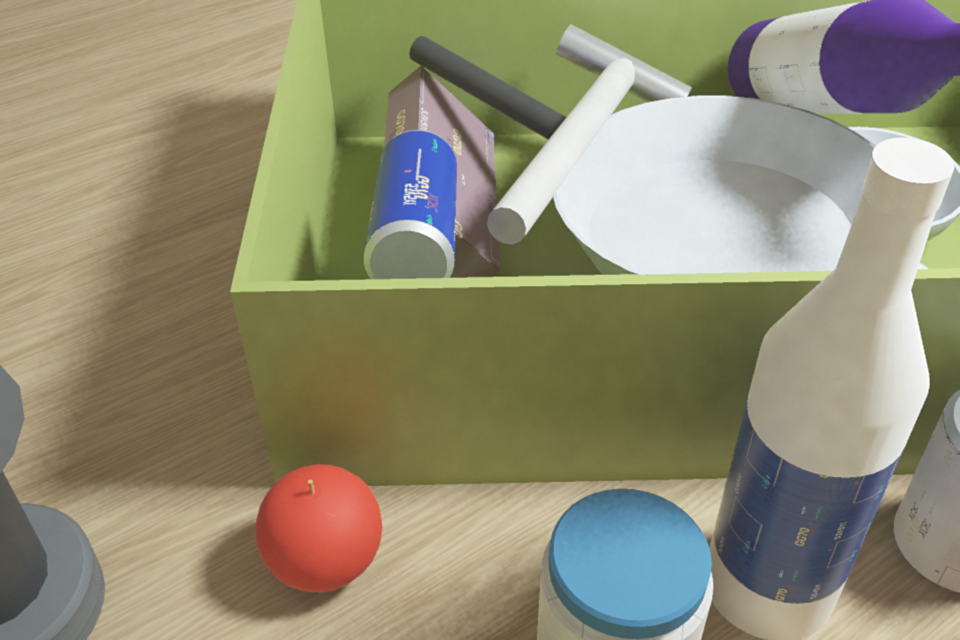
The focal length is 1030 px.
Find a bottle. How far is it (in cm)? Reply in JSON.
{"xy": [829, 411], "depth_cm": 45.5}
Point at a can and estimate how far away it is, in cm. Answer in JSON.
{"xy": [413, 209], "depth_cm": 60.2}
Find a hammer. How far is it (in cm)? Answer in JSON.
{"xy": [578, 127], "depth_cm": 71.4}
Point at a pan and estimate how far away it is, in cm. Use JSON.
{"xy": [694, 179], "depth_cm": 79.0}
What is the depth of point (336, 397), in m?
0.604
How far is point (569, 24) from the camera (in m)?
0.870
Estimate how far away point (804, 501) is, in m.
0.496
